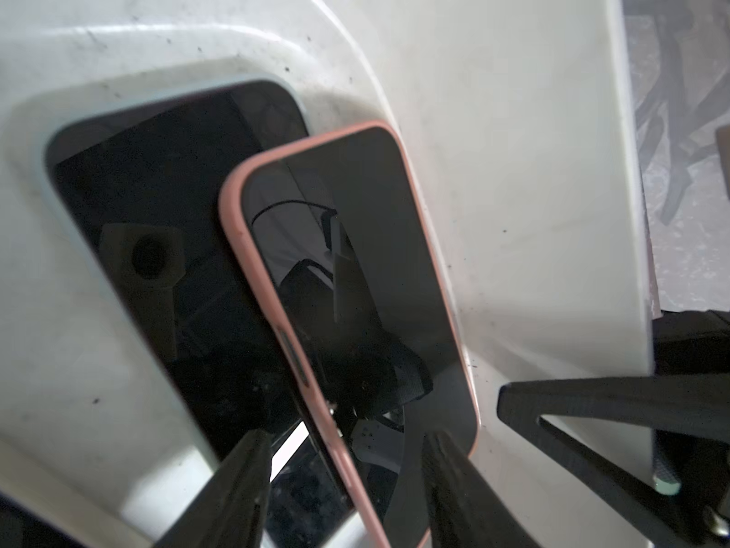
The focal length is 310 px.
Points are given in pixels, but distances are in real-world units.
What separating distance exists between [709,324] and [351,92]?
15.9 cm

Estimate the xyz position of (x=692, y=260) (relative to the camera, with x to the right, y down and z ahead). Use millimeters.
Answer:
(430, -16, 435)

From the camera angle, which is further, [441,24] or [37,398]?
[441,24]

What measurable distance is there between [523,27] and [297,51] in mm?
72

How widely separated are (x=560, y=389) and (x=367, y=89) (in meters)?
0.131

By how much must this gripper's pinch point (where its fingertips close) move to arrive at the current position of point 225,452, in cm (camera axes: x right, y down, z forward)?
(-4.1, 0.7, 0.7)

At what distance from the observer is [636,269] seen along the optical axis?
0.342ft

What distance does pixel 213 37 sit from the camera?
9.0 centimetres

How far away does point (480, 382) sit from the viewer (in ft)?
0.582

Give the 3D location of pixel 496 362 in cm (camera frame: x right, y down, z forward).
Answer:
(6.7, 4.3, 16.3)

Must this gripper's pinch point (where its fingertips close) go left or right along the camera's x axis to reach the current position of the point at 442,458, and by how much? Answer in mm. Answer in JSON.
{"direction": "right", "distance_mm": 26}

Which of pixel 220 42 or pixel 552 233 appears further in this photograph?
pixel 552 233

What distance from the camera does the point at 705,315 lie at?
0.129 m

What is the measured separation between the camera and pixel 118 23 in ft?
0.249

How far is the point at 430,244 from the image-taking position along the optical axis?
152 millimetres

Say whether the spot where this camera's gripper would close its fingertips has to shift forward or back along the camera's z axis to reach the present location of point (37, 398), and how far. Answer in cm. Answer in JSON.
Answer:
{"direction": "back", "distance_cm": 2.3}

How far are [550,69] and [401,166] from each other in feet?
0.182

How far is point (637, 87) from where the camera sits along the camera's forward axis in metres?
0.367

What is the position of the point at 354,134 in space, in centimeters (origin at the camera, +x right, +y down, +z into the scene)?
(-0.4, -4.7, 11.1)

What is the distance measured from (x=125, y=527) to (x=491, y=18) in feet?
0.596

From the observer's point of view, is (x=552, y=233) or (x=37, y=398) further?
(x=552, y=233)

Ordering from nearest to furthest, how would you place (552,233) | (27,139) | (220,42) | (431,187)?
(27,139)
(220,42)
(552,233)
(431,187)

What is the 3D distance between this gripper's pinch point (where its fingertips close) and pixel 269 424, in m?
0.032

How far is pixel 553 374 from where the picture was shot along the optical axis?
0.452ft

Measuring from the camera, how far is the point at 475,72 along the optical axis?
10.8 cm

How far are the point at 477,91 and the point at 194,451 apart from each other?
0.491 ft

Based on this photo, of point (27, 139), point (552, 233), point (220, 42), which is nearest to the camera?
point (27, 139)
